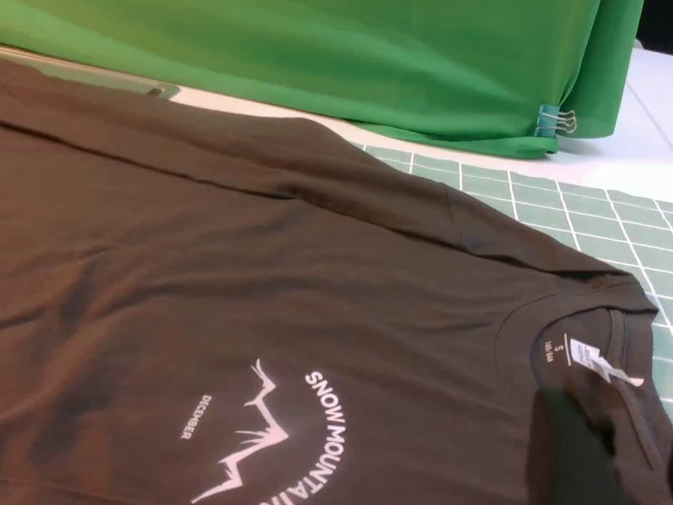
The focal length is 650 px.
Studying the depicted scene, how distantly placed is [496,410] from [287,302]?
0.140m

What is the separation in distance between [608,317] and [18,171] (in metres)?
0.428

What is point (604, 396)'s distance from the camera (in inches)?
14.08

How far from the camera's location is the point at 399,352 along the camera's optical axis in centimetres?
37.2

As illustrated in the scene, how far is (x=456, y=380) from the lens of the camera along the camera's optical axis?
358mm

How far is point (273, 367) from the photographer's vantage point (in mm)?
349

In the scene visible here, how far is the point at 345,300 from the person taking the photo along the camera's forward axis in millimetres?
409

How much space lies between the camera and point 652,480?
0.997ft

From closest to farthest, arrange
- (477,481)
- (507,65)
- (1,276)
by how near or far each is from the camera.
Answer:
(477,481), (1,276), (507,65)

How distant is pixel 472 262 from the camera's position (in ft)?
1.544

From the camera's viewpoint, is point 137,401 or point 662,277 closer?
point 137,401

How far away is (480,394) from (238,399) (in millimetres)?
131

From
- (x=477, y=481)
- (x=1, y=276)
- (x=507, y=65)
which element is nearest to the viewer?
(x=477, y=481)

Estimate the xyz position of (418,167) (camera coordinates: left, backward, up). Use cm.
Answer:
(-7.7, -60.3, 7.9)

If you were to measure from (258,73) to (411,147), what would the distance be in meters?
0.177

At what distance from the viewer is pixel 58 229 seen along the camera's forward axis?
0.432 meters

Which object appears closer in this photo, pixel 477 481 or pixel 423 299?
pixel 477 481

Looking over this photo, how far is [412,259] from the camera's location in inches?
18.24

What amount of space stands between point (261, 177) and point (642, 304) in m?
0.303

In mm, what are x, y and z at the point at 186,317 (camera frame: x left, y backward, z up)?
(84, -374, -37)

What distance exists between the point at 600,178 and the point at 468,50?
0.608 feet

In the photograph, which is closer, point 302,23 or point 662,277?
point 662,277

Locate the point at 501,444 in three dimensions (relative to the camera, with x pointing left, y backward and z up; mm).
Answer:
(-84, -324, -98)
